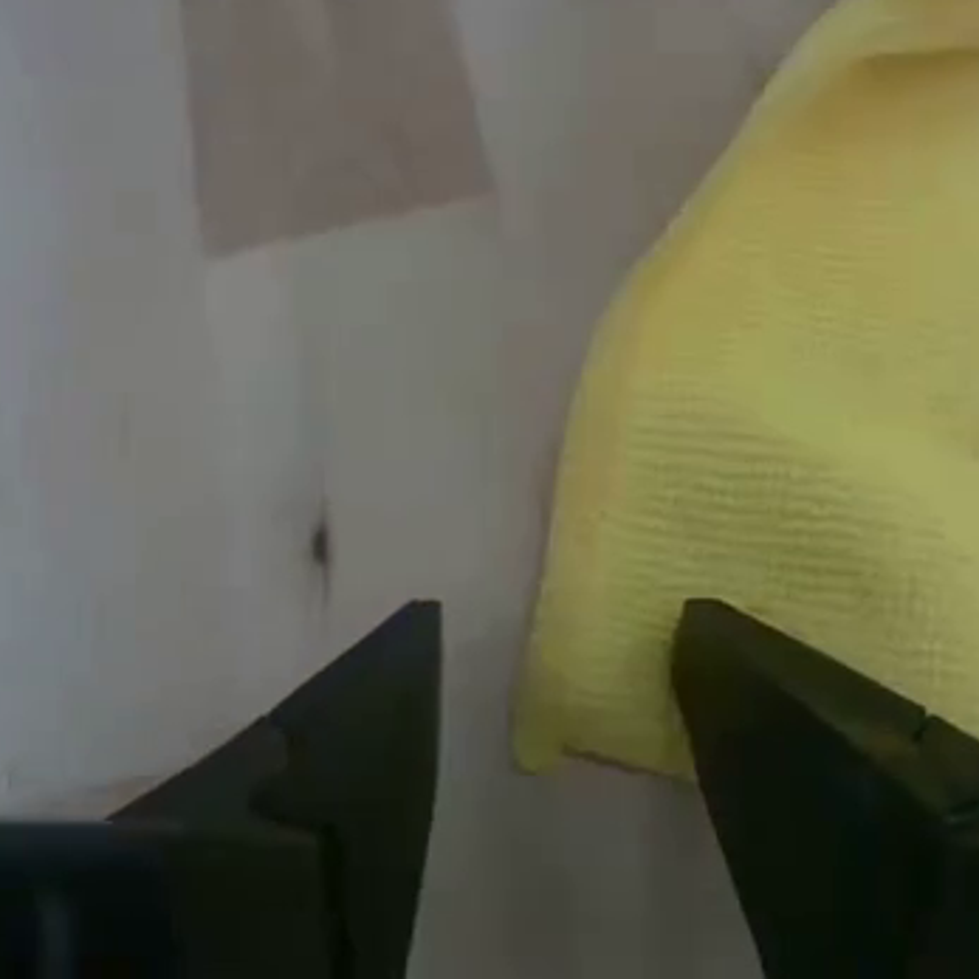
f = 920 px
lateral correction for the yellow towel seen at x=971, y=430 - 4 cm to the right.
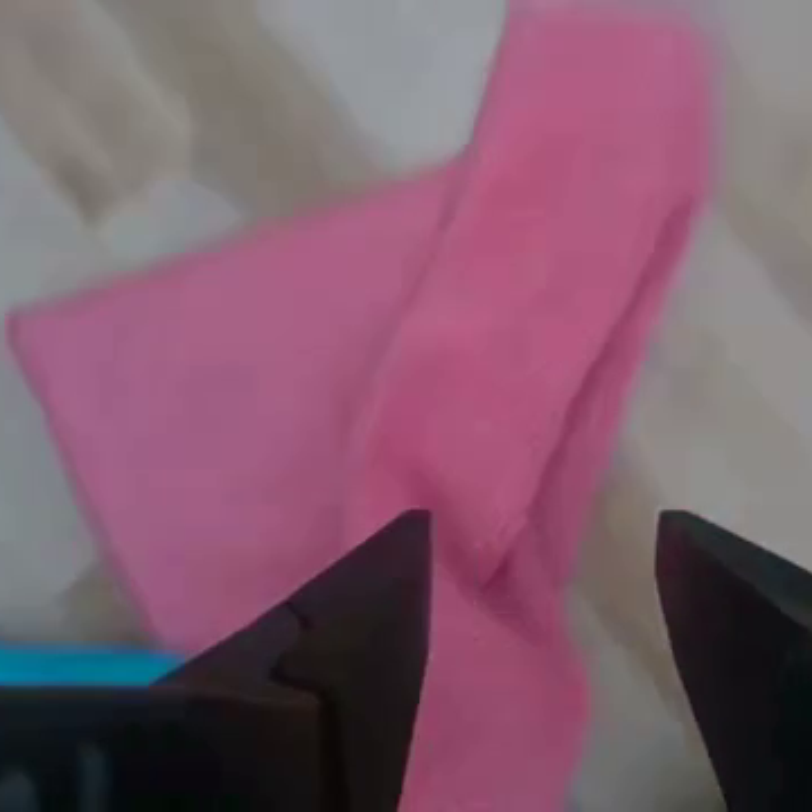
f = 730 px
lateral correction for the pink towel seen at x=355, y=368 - 5 cm to the left.
